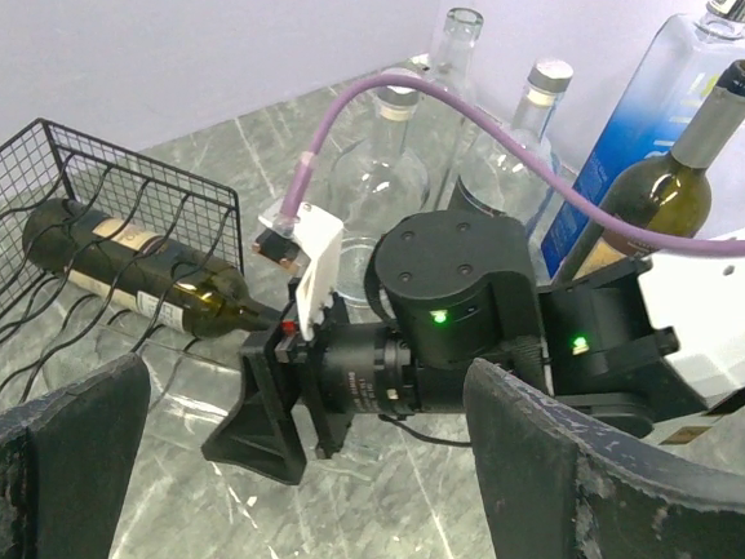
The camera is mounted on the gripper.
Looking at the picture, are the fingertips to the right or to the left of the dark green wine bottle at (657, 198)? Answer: left
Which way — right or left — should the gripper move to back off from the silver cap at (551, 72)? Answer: left
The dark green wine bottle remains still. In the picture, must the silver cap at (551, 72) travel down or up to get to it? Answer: down
